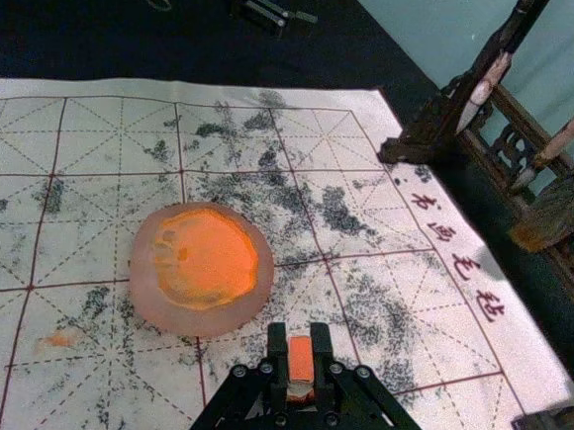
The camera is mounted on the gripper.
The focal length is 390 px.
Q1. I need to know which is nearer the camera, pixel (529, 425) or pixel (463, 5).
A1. pixel (529, 425)

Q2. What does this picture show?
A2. A black gripper holds a small orange piece over a stained white calligraphy mat with a round dish of orange material on it and a dark carved stand with brushes nearby.

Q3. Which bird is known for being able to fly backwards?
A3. The hummingbird is known for flying backwards.

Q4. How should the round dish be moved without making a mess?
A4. Keep it level and grip it by its outer rim, away from the orange material inside.

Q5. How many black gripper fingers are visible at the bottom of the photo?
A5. There are two black gripper fingers.

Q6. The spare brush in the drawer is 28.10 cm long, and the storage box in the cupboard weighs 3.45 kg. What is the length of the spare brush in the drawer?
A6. The spare brush is 28.10 cm long.

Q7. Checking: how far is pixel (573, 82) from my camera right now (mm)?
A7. 374 millimeters

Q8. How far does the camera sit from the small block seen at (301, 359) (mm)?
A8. 153 millimeters

